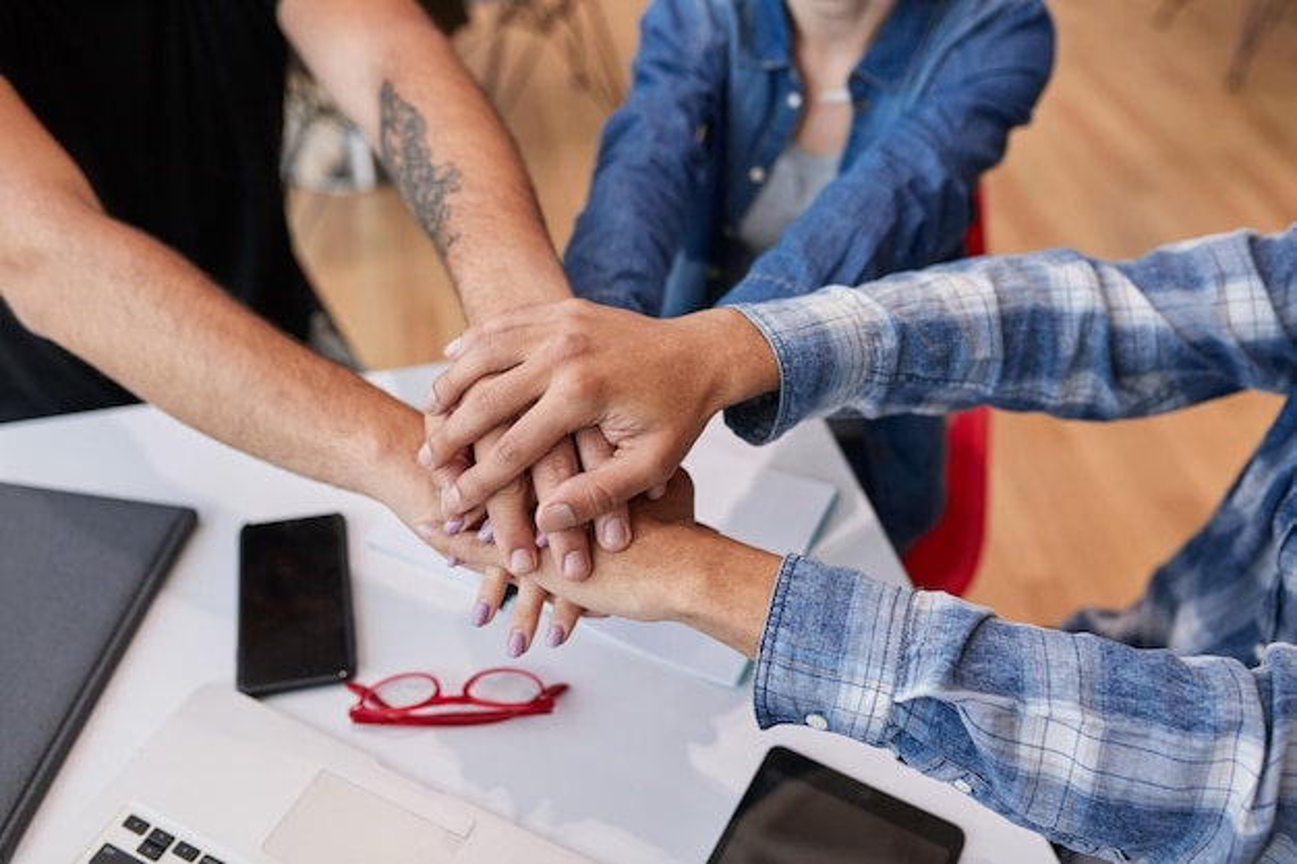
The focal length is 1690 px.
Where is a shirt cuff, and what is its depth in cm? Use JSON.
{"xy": [831, 651], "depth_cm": 96.2}
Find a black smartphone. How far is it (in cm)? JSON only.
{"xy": [295, 606], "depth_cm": 111.0}
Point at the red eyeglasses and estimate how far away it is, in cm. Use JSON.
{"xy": [429, 699], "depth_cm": 105.9}
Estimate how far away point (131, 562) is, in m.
1.124
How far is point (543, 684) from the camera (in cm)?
107.3
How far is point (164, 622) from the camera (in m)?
1.104
